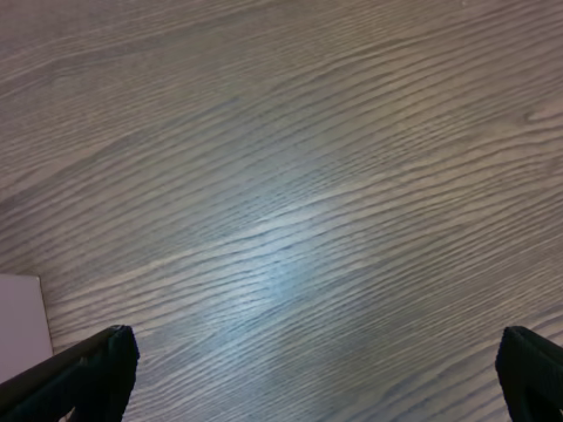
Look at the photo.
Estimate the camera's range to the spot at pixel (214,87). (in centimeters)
approx. 36.6 cm
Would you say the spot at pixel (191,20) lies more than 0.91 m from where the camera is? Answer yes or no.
no
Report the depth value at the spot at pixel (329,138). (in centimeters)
approx. 34.7 cm
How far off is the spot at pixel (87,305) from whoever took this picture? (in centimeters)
approx. 32.6 cm
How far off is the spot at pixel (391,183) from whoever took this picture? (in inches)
approx. 13.1 in
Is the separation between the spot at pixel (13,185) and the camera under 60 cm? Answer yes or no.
yes
